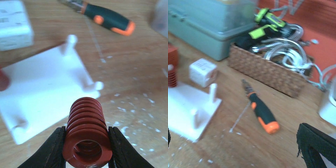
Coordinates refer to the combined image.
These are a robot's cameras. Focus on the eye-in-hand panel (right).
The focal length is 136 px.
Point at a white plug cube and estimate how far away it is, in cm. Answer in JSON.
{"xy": [202, 71], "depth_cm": 36.1}
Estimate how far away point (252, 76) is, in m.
0.456
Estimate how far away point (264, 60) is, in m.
0.408
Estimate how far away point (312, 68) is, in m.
0.412
